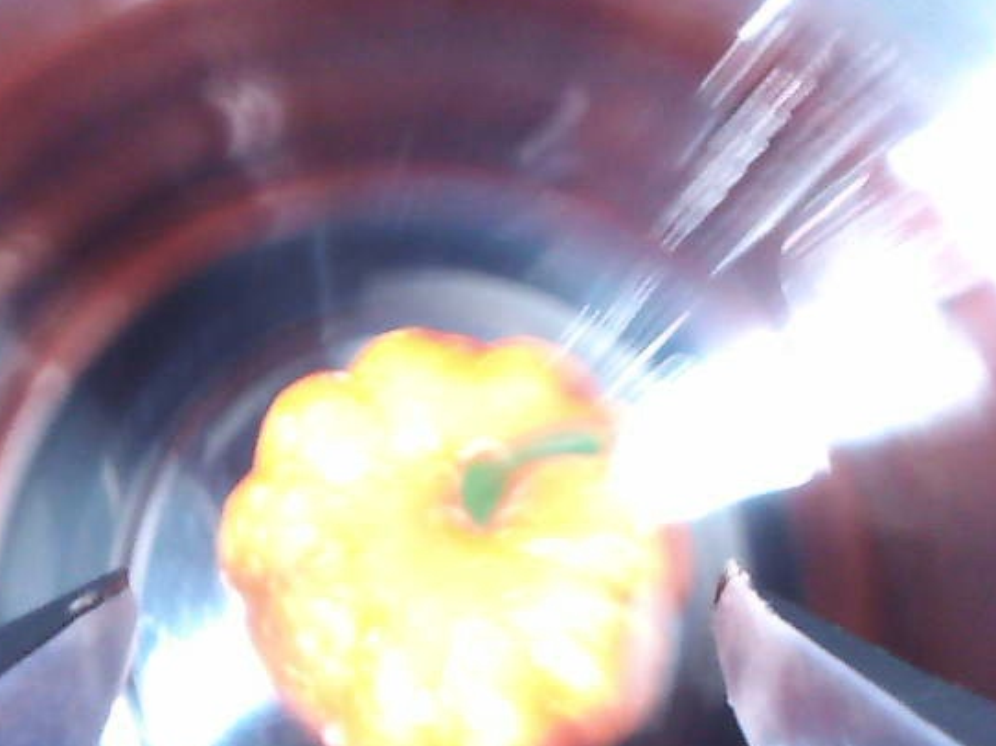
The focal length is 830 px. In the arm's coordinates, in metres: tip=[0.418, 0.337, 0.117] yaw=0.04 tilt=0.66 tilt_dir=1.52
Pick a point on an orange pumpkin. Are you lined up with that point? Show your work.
Orange pumpkin: at (379, 493)
Going straight down, the gripper lands at: (427, 592)
Gap right in the picture ≈ -0.008 m
Gap up in the picture ≈ 0.015 m
Picture right, in the arm's axes = (cos(yaw), sin(yaw)) = (cos(0.04), sin(0.04)) = (0.999, 0.040)
Picture up, in the arm's axes = (-sin(yaw), cos(yaw)) = (-0.040, 0.999)
Move = gap right · picture right + gap up · picture up = -0.008 · (0.999, 0.040) + 0.015 · (-0.040, 0.999) = (-0.009, 0.015) m
Target = tip + move = (0.418, 0.337) + (-0.009, 0.015) = (0.409, 0.352) m
Distance to move = √((-0.009)² + 0.015²) = 0.017 m
Lined up (within 0.02 m)? 0.017 < 0.02, so yes
